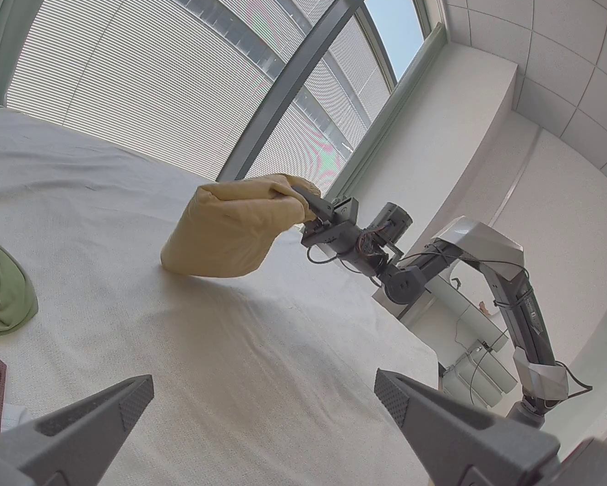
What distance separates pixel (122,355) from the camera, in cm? Roughly 18.9 cm.
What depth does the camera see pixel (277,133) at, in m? Roughly 1.517 m.
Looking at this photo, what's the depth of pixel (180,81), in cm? Roughly 95.0 cm.
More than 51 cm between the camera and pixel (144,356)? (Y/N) N.
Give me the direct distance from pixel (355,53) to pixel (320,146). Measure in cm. Roughly 81.4 cm.
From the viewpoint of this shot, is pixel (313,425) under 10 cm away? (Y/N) N.
